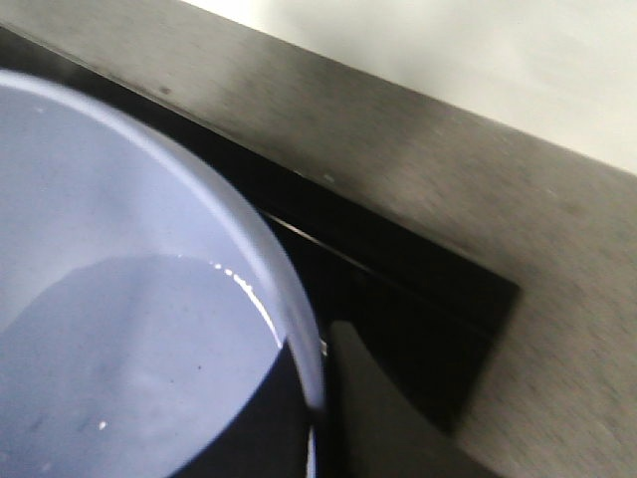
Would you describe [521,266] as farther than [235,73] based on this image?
No

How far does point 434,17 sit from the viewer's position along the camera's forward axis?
335mm

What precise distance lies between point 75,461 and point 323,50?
37.2 cm

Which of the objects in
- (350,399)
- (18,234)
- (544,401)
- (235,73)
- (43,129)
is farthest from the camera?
(235,73)

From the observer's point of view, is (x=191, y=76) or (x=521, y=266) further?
(x=191, y=76)

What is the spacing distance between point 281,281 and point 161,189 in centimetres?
4.5

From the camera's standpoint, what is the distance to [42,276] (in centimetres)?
15.2

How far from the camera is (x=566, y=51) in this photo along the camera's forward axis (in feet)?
0.97

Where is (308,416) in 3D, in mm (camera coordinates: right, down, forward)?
(-2, 31, 80)

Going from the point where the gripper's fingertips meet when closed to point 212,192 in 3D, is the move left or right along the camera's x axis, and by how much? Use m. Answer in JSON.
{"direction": "left", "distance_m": 0.028}

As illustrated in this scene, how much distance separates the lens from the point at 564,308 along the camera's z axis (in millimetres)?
315

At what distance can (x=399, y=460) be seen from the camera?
64mm

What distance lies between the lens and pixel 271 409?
0.256 ft

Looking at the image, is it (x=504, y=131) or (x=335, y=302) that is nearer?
(x=335, y=302)

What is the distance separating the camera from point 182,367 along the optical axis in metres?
0.15

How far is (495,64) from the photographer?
34.2cm

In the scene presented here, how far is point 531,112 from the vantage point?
36.1 centimetres

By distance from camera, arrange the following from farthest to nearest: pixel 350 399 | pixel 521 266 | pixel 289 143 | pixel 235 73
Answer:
pixel 235 73 → pixel 289 143 → pixel 521 266 → pixel 350 399

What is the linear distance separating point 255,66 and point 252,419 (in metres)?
0.41

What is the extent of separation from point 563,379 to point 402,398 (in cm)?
26.5

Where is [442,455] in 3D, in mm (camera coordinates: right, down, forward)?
(16, 30, 65)

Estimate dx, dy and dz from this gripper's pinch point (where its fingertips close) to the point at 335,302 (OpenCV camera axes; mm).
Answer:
(9, 20, 224)

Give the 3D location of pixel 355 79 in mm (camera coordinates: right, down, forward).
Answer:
(28, -125, 410)

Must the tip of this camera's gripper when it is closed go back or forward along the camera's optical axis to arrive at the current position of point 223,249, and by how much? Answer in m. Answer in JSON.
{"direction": "forward", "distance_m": 0.020}

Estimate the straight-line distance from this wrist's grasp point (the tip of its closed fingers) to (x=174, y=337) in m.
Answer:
0.06

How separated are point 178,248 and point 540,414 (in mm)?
255

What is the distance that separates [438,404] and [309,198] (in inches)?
6.75
